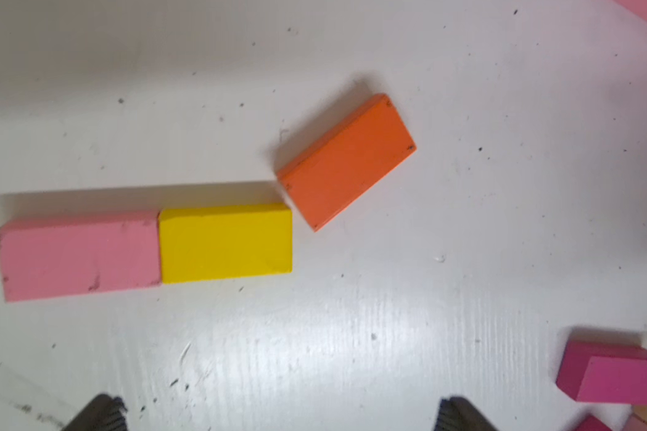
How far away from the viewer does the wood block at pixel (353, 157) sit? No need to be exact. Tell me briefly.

Looks like 18 cm.

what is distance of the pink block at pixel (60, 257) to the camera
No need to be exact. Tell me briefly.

Its depth is about 16 cm.

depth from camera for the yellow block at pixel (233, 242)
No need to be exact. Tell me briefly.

Maybe 18 cm.

